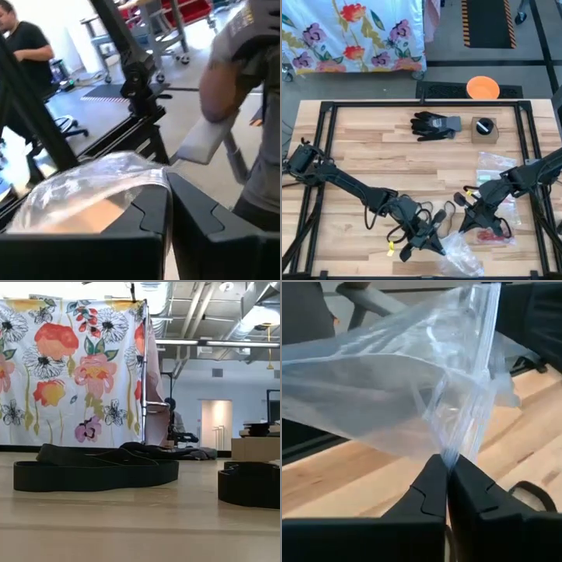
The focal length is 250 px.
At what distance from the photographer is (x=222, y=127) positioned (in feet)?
2.079

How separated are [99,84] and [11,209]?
12.088 feet

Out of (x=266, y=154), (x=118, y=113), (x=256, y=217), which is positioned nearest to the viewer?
(x=256, y=217)

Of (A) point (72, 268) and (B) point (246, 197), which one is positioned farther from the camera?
(B) point (246, 197)

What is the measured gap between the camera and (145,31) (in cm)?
317.7

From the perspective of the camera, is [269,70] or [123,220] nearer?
[123,220]

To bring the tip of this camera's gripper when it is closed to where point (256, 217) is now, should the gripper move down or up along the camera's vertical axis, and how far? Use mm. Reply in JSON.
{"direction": "down", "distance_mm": 151}

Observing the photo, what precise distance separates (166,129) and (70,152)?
1920mm

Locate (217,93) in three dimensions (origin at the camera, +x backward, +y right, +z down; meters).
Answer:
(-0.588, 0.182, -0.109)

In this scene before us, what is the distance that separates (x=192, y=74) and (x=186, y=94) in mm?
548

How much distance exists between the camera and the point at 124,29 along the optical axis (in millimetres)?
564

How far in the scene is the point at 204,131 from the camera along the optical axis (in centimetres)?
63.0

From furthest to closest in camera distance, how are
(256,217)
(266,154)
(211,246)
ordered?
(266,154) → (256,217) → (211,246)

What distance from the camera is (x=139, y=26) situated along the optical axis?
3.155 meters

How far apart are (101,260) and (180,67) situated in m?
3.841

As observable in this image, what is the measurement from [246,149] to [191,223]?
1.798 metres

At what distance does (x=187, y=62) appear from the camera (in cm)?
368.7

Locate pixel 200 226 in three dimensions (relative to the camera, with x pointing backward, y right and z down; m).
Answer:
(-0.062, 0.015, 0.022)

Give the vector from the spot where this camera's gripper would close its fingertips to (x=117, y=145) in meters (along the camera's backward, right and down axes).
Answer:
(-0.449, -0.063, -0.009)

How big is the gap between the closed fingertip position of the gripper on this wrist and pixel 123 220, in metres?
0.048

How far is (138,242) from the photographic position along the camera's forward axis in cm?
3.4

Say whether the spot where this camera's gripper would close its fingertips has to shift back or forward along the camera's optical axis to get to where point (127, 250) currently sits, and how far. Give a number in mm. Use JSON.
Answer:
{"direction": "back", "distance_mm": 76}

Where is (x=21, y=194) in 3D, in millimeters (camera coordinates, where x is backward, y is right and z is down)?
(-533, -250, 116)

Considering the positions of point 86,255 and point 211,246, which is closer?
point 86,255

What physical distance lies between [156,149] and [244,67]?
27.6 cm

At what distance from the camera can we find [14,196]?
53.4cm

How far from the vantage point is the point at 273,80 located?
0.586 metres
